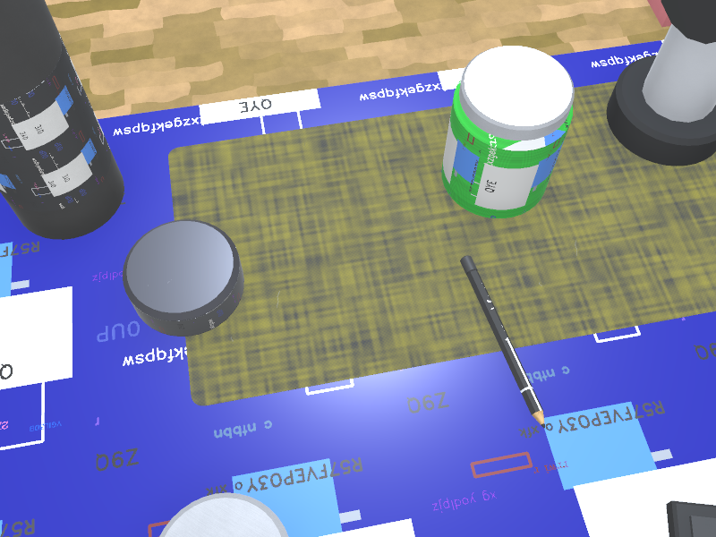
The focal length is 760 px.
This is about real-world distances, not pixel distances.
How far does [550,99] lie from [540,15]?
1.59 m

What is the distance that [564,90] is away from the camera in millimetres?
534

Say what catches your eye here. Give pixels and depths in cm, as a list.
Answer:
- jar (506,131): 52.2 cm
- can (183,277): 54.6 cm
- pencil (503,340): 55.1 cm

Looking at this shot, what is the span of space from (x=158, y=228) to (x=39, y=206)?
0.09 m

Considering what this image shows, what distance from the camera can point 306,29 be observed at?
195.1 centimetres

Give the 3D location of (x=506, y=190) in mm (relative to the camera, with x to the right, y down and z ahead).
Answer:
(112, -59, 573)

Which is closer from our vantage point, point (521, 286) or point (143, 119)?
point (521, 286)

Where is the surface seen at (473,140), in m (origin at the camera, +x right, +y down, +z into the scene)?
(0.083, -0.092, 0.541)

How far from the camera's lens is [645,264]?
594 millimetres

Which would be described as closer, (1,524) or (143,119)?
(1,524)

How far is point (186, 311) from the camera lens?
53.3 cm

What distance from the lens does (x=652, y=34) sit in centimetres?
195.0

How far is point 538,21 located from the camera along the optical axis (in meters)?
1.97

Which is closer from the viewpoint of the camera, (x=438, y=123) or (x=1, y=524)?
(x=1, y=524)

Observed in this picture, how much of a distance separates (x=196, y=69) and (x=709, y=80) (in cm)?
150.6

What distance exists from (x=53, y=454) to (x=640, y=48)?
608 millimetres

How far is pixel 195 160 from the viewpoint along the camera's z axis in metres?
0.64

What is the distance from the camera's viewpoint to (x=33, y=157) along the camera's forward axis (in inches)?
20.32
